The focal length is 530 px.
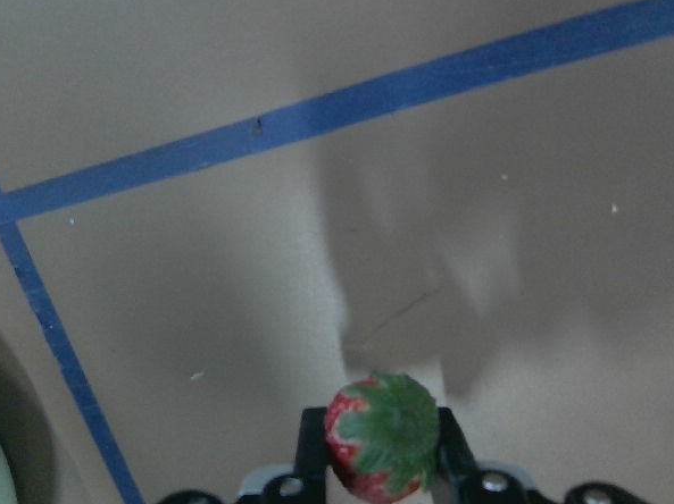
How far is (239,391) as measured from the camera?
0.187 meters

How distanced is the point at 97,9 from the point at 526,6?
0.389 feet

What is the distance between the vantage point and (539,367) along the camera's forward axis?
15.9cm

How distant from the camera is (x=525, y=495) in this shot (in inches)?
4.32

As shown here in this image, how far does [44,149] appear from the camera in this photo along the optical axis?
172mm

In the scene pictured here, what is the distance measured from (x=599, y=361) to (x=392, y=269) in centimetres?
6.6

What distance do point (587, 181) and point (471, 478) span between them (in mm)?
81

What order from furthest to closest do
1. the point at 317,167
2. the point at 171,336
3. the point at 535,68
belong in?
the point at 171,336 → the point at 317,167 → the point at 535,68

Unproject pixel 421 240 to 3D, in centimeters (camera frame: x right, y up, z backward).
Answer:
(2.4, 0.3, -15.4)

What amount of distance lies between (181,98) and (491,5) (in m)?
0.089

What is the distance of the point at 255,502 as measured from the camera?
0.374 ft

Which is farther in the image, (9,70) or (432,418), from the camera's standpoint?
(9,70)

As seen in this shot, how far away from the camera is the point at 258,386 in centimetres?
18.4

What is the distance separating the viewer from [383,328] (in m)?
0.166

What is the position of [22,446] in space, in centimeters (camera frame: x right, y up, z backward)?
(-13.1, -8.1, -21.9)

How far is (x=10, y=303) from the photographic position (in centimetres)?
19.6

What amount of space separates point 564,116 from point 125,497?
0.216m

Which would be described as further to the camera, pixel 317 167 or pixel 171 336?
pixel 171 336

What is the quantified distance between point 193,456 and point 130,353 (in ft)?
0.156

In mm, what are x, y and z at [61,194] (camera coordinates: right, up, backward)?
(-92, 19, -176)

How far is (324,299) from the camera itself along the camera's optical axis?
16.7 cm

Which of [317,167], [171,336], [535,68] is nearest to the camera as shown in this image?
[535,68]

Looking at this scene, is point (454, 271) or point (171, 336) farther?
point (171, 336)
